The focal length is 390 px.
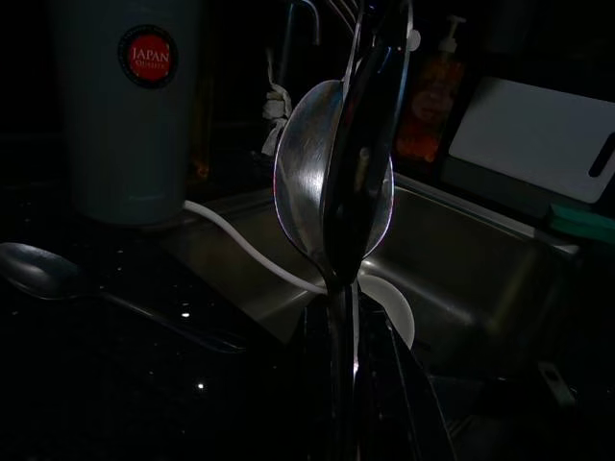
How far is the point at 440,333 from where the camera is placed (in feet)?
2.13

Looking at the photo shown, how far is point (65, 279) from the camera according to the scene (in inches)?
11.06

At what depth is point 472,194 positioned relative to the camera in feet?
2.27

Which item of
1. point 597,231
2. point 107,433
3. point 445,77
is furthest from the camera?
point 445,77

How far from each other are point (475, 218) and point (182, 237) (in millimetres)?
485

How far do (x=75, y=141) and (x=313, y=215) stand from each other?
31.8 cm

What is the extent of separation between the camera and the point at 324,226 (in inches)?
3.85

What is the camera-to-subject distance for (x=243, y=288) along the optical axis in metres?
0.55

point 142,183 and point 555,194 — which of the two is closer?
point 142,183

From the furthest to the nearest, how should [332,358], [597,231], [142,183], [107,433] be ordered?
1. [597,231]
2. [142,183]
3. [107,433]
4. [332,358]

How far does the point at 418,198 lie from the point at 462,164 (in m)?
0.23

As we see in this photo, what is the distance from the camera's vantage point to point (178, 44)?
322 mm

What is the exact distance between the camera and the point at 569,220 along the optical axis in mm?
586

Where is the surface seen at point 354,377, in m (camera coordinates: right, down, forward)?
(0.010, 0.032, 0.080)

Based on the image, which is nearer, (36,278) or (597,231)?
(36,278)

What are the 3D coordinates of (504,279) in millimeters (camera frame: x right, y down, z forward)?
(329, 87, 634)

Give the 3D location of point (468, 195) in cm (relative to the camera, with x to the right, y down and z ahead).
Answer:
(29.1, -5.8, 68.9)

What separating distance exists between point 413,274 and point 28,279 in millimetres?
616

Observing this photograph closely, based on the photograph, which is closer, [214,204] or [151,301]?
[151,301]

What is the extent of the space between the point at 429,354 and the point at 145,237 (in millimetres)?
466

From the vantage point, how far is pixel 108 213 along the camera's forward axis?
361mm

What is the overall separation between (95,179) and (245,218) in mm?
201

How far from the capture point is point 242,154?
0.59m
